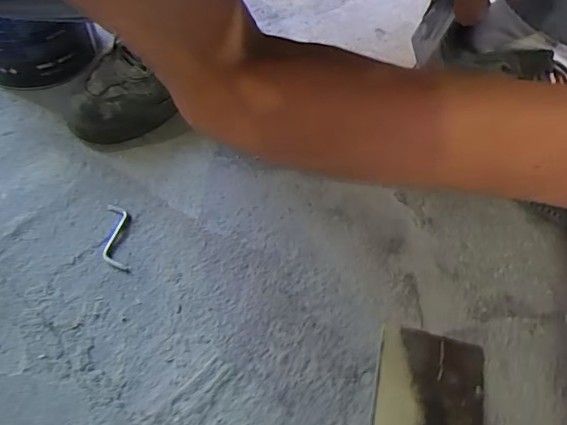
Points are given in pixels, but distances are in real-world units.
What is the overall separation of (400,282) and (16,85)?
50.4 centimetres

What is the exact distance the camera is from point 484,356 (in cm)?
42.2

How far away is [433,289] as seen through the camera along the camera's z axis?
45.9 cm

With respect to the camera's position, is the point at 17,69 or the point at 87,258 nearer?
the point at 87,258

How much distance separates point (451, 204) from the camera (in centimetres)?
51.6

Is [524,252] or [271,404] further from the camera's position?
[524,252]

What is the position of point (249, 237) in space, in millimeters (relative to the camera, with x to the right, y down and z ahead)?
(-34, 25, 482)

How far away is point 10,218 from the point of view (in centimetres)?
49.0

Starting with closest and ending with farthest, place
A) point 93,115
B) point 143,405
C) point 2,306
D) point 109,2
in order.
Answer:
1. point 109,2
2. point 143,405
3. point 2,306
4. point 93,115

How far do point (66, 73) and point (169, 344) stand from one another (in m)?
0.369

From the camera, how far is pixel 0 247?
45.4cm

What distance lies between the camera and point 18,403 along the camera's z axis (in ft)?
1.203

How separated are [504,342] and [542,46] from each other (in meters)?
0.282

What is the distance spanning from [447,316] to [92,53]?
0.516 m

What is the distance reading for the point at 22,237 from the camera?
1.523ft

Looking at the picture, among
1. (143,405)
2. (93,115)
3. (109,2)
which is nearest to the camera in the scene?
(109,2)

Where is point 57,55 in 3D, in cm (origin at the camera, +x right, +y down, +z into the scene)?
(-26.6, -18.4, 57.8)

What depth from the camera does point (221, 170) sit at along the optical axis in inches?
21.05

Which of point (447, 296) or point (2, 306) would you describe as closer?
point (2, 306)

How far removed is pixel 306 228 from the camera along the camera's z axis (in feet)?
1.613

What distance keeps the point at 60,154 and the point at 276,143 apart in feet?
1.135

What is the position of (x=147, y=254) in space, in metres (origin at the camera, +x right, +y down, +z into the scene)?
(-0.129, 0.040, 0.463)

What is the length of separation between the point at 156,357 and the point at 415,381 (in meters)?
0.215
